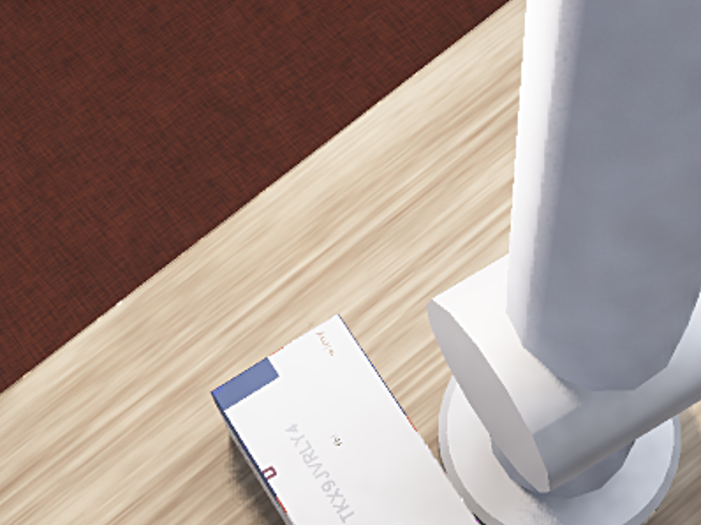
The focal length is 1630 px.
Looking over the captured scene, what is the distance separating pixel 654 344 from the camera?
54.2 cm

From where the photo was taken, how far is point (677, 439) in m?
0.753

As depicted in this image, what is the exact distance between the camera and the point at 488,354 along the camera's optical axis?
1.888ft

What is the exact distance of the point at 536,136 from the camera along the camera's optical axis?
43.3 centimetres

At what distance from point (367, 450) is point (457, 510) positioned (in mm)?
47

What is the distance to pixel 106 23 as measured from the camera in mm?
1869

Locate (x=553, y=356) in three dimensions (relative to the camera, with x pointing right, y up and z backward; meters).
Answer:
(0.069, -0.032, -0.558)

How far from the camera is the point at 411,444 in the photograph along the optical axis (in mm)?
713

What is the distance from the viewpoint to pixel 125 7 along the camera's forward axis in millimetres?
1875

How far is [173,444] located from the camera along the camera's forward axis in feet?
2.609

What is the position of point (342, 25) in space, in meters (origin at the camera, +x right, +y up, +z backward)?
(-0.009, 0.268, -1.854)

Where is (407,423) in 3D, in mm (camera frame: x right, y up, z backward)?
(25, -71, -716)

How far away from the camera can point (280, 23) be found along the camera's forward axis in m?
1.859
